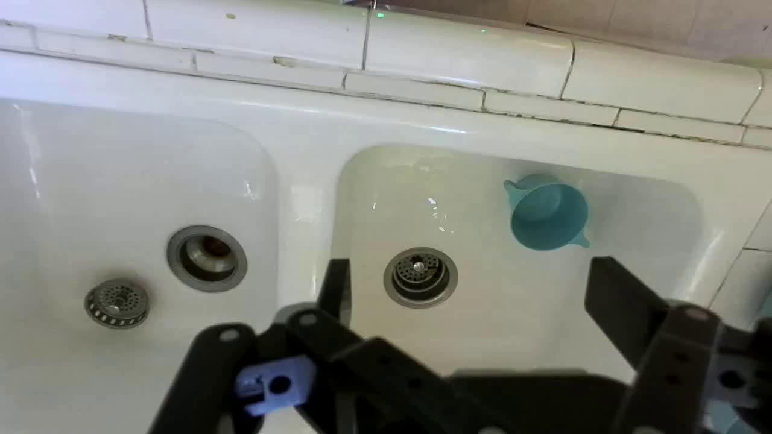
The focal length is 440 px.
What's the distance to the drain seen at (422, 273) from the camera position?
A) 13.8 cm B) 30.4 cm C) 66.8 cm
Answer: C
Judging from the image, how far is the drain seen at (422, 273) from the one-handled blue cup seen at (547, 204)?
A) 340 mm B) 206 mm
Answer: B
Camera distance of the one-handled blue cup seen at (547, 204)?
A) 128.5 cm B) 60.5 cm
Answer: B
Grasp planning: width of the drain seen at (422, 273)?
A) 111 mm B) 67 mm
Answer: A
